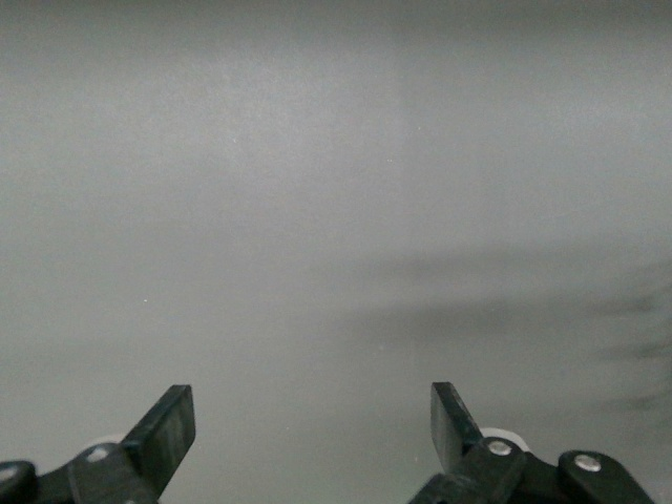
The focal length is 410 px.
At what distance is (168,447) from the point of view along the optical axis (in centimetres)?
12.8

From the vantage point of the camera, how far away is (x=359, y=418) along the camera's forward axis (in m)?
0.578

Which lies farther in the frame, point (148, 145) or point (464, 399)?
point (464, 399)

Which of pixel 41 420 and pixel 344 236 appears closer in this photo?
pixel 344 236

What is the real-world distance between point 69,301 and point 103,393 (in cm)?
14.0

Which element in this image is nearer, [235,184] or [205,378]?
[235,184]

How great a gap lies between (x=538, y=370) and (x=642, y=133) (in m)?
0.327

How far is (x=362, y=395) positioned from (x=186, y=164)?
0.389 meters

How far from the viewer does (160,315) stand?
55.3cm

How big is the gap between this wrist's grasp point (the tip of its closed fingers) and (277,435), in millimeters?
472

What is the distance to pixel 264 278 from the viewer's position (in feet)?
1.769

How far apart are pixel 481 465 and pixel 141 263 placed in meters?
0.533

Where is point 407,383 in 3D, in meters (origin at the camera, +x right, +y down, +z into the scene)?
(0.095, 0.177, 0.565)

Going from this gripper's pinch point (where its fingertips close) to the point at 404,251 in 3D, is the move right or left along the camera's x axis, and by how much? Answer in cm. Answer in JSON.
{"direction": "right", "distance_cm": 9.5}

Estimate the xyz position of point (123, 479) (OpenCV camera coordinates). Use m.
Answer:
(-0.049, 0.050, 0.091)

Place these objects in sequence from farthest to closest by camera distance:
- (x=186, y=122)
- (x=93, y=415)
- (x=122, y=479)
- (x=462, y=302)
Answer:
1. (x=93, y=415)
2. (x=462, y=302)
3. (x=186, y=122)
4. (x=122, y=479)

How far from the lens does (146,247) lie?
0.534 metres

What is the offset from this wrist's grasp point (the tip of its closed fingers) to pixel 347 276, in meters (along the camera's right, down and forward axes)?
(0.020, -0.036, 0.372)

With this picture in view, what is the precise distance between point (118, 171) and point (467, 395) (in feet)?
1.816

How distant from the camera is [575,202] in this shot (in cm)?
51.0

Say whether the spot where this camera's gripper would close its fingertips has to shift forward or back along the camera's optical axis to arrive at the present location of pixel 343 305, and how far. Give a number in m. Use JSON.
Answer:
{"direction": "forward", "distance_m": 0.380}

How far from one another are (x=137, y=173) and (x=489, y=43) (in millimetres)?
460

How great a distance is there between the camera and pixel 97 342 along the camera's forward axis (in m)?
0.563

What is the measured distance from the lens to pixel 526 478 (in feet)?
0.324

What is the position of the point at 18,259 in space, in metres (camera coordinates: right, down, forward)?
(-0.430, 0.004, 0.541)

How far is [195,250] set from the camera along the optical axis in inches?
20.99

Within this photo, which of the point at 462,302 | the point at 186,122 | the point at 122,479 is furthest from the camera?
the point at 462,302
